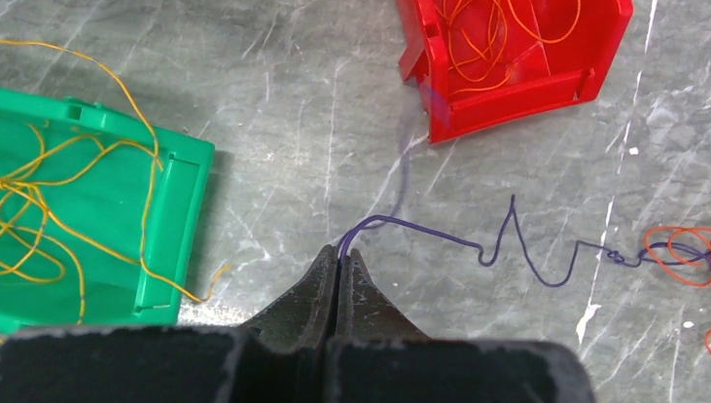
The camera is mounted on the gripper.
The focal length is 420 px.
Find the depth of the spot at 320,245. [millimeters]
300 millimeters
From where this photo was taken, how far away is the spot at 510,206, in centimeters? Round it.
31 centimeters
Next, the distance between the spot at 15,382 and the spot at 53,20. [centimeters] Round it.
34 centimeters
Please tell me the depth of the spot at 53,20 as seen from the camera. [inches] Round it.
11 inches
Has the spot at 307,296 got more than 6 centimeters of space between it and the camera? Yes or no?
yes
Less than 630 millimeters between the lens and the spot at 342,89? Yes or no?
yes
